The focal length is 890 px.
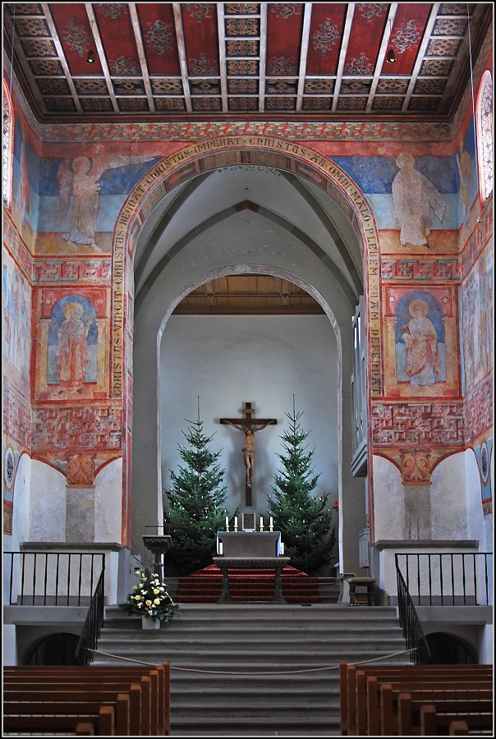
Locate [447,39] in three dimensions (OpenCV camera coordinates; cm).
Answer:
(322, -534, 1436)

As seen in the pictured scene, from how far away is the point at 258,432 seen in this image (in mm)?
26594

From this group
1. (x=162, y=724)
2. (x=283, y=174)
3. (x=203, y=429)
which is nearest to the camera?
(x=162, y=724)

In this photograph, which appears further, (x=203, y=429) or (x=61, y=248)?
(x=203, y=429)

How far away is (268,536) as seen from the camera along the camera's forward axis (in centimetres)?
1648

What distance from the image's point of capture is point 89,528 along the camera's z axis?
15062 millimetres

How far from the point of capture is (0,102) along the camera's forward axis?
8445mm

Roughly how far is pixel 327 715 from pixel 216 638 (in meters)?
2.40

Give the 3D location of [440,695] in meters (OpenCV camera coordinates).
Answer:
(1.45, 2.45, 6.70)

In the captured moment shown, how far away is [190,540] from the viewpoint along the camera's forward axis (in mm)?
22406

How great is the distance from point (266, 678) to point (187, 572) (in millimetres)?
11636

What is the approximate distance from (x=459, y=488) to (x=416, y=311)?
10.5 feet

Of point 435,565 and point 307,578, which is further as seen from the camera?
point 307,578

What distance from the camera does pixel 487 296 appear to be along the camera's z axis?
45.8ft

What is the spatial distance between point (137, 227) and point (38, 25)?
4114mm

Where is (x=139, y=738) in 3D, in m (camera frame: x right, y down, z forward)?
(-0.77, 2.62, 6.31)

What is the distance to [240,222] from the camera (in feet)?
71.4

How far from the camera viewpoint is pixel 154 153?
16.6m

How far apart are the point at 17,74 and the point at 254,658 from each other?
10.1 meters

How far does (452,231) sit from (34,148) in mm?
7712

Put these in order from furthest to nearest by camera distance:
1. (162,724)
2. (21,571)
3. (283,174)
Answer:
(283,174), (21,571), (162,724)

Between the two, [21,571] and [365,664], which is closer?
[365,664]

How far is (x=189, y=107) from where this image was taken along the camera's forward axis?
16.4m
